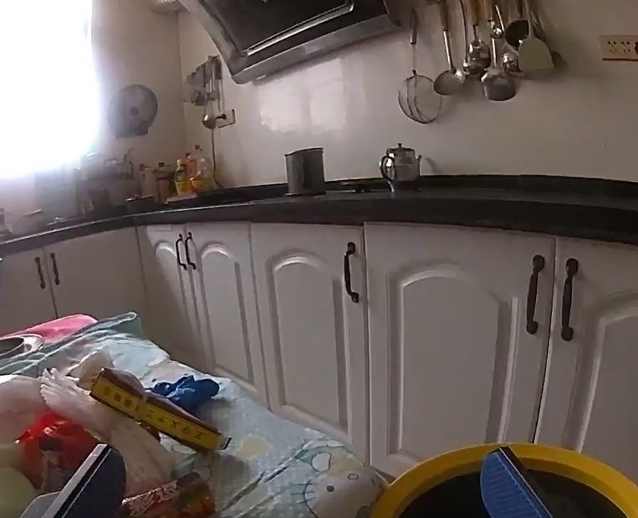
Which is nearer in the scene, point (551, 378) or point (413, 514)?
point (413, 514)

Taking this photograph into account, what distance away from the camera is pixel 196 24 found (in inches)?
86.66

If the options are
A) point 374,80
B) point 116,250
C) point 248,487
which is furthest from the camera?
point 116,250

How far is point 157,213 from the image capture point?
5.013 ft

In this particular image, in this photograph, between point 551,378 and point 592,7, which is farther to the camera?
point 592,7

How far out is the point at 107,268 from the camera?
165.9 centimetres

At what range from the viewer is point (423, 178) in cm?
136.6

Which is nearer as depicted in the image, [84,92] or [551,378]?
[551,378]

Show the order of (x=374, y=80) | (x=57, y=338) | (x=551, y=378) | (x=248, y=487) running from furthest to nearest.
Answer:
1. (x=374, y=80)
2. (x=57, y=338)
3. (x=551, y=378)
4. (x=248, y=487)

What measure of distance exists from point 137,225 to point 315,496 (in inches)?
65.49

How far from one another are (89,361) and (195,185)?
176.9cm

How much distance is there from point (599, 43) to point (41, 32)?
2496 mm

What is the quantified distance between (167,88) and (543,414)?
244.4cm

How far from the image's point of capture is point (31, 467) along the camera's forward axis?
26.3 centimetres

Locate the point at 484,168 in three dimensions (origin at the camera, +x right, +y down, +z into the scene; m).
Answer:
(0.491, -0.282, 1.229)

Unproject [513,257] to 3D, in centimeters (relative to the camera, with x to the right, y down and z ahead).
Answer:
(31.1, -1.1, 65.6)

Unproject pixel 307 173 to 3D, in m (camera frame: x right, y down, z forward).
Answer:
(-0.035, -0.282, 1.429)

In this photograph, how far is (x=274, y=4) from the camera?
147.8cm

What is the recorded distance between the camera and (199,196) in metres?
1.450

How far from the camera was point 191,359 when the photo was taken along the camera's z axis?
1613 mm

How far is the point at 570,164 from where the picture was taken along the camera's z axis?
1027 millimetres

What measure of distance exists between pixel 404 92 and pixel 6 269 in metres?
1.552

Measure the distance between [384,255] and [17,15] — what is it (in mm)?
2390
